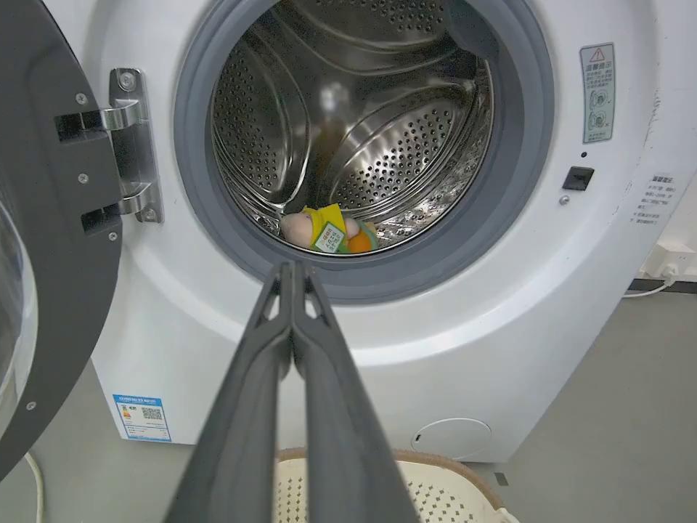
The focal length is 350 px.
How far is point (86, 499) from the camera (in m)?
0.499
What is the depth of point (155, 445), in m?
0.566
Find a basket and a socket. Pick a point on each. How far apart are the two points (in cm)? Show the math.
Basket: at (454, 496), depth ≈ 42.4 cm
Socket: at (670, 253), depth ≈ 91.1 cm
Offset across the image ≈ 87.6 cm
Depth offset = 91.1 - 42.4 = 48.7 cm
Total distance = sqrt(offset across the image^2 + depth offset^2) = sqrt(87.6^2 + 48.7^2) = 100.2 cm
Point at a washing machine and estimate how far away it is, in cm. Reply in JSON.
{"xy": [92, 140], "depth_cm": 26.6}
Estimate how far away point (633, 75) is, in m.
0.272
